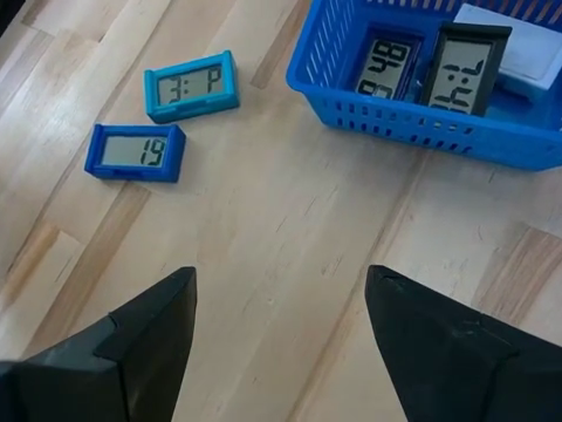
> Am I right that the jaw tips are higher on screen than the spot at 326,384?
yep
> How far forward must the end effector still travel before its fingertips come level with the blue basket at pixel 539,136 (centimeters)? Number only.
6.4
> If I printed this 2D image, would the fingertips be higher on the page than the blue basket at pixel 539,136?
nope
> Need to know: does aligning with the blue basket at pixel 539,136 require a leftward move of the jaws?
nope
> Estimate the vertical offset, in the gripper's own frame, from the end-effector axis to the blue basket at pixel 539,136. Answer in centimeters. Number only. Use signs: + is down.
-3.2
